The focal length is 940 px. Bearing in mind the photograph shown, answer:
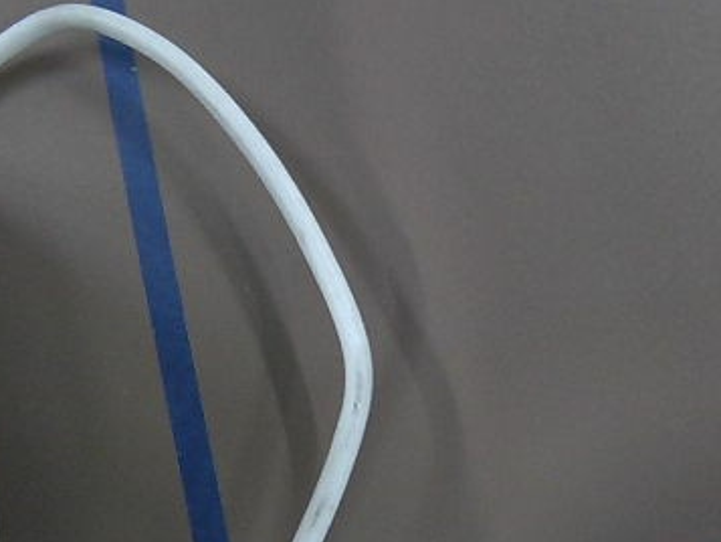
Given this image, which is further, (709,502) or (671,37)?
(671,37)

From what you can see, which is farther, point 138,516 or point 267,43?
point 267,43

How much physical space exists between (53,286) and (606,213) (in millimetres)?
165

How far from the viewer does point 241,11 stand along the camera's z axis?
294mm

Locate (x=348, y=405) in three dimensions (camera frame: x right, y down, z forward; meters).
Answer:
(-0.003, 0.035, 0.241)

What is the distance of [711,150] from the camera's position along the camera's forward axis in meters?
0.277

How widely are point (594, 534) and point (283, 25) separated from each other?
0.177m

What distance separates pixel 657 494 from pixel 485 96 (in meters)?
0.126

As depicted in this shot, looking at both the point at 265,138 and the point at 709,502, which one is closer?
the point at 709,502

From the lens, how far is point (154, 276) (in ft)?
0.918

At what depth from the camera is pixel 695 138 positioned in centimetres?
27.8

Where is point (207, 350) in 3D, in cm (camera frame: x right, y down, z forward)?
(-4.5, 2.3, 27.4)

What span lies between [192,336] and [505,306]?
0.302ft

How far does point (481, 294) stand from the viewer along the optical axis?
27.3 cm

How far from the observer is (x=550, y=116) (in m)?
0.282

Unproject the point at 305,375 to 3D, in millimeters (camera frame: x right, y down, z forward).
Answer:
(-16, 30, 271)

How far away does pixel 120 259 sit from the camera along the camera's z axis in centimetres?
28.1

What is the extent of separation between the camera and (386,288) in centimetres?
27.5

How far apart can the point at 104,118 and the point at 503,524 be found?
170mm

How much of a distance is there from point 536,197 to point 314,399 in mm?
88

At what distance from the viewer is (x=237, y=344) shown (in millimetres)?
274
